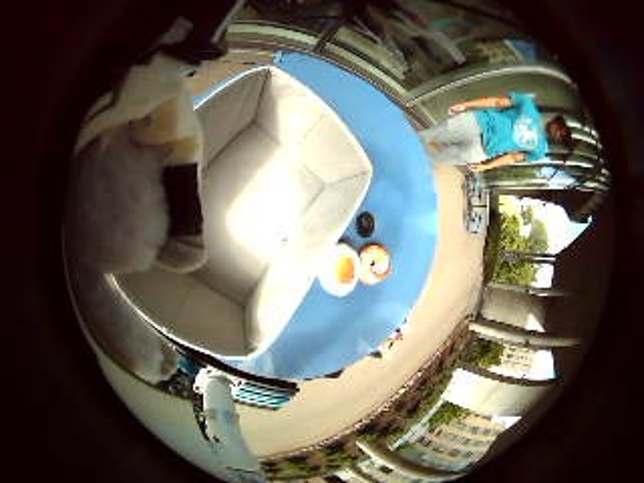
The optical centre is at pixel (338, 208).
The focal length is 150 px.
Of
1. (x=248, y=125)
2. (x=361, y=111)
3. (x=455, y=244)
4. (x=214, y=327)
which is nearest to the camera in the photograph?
(x=214, y=327)

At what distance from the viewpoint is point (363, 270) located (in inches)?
15.23

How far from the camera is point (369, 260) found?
0.388m

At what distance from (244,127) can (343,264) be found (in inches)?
13.74

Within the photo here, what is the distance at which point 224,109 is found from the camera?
0.456 feet

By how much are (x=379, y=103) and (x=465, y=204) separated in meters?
4.505

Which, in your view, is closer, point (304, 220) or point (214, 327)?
point (214, 327)

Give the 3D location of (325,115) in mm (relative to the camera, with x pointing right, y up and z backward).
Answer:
(-16, 153, -187)

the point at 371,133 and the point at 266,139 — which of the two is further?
the point at 371,133

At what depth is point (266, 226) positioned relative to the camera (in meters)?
0.279

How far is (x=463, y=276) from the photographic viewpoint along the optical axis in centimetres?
358.6

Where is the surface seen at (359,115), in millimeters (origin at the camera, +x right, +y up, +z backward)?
(72, 341, -415)

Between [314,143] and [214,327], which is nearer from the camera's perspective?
[214,327]

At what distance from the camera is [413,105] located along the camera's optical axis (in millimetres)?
1564

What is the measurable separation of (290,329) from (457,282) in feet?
15.506

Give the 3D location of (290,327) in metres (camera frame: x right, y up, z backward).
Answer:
(-0.114, -0.258, -0.323)

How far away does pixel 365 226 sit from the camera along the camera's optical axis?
42.3cm

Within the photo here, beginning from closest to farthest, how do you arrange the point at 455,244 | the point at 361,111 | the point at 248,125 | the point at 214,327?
the point at 214,327 < the point at 248,125 < the point at 361,111 < the point at 455,244

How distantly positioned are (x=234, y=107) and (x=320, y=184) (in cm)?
22.7

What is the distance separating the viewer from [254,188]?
266 mm

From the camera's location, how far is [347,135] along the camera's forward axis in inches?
7.89

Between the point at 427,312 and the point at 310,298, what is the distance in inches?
123.02

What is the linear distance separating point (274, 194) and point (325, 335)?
1.311 ft
